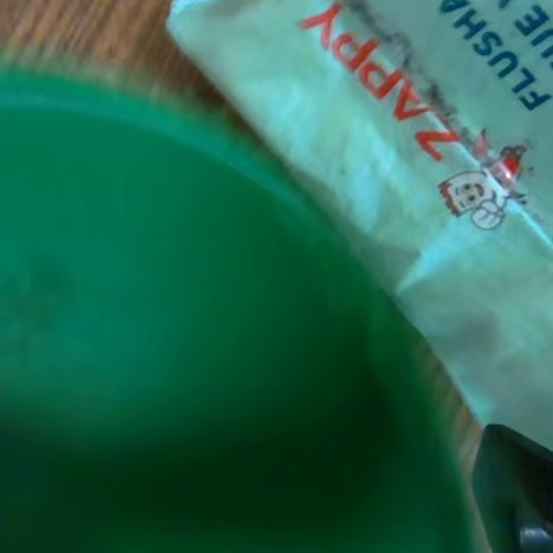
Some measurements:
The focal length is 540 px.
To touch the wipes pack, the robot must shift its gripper two inches to the right, two inches up and one inch forward.
